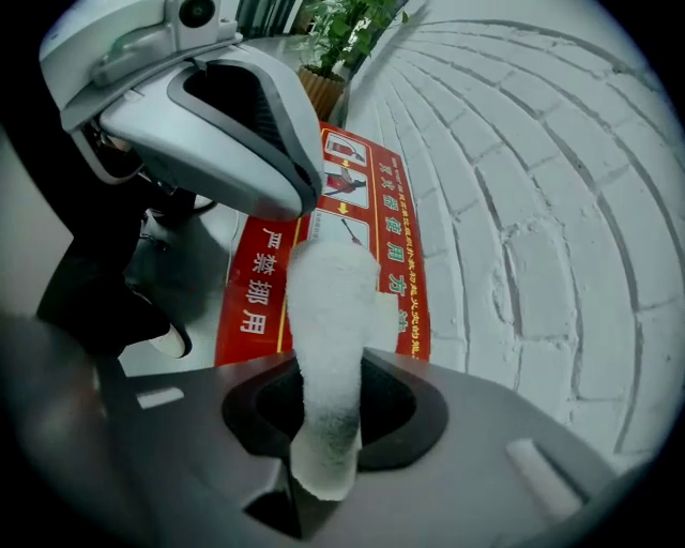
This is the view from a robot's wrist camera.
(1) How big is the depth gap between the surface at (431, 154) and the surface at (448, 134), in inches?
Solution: 1.6 inches
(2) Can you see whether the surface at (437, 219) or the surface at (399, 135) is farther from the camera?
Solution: the surface at (399, 135)
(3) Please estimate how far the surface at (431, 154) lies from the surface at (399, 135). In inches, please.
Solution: 7.1 inches
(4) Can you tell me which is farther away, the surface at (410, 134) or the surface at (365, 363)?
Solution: the surface at (410, 134)
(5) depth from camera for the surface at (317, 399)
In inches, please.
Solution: 2.9 inches
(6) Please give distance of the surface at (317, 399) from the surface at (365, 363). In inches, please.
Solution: 1.3 inches
